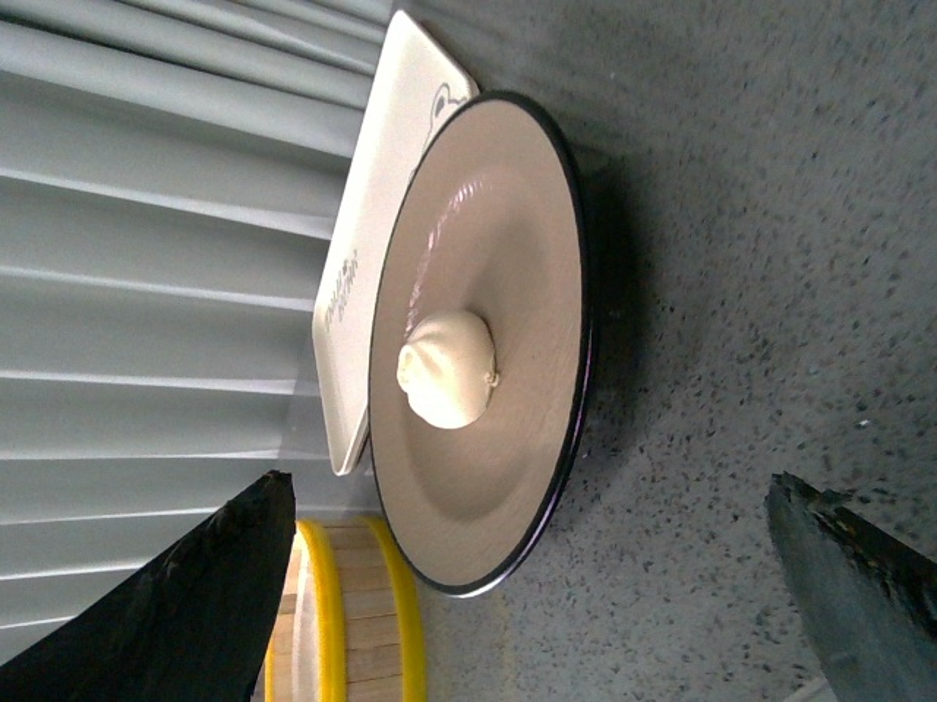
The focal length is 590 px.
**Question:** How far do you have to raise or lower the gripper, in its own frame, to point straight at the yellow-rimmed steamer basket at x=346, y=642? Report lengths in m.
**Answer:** Down 0.262 m.

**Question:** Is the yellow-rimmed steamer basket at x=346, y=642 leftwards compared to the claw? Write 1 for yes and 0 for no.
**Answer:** 1

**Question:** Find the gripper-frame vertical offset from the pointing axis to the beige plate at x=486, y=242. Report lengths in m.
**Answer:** Down 0.026 m.

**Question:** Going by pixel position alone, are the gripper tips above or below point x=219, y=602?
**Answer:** Above.

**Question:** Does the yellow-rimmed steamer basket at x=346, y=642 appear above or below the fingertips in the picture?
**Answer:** Below.

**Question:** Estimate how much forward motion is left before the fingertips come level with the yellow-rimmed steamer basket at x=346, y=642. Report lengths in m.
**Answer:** ~0.146 m.

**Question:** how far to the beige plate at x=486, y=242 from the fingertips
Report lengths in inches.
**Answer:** ~8.2 in.

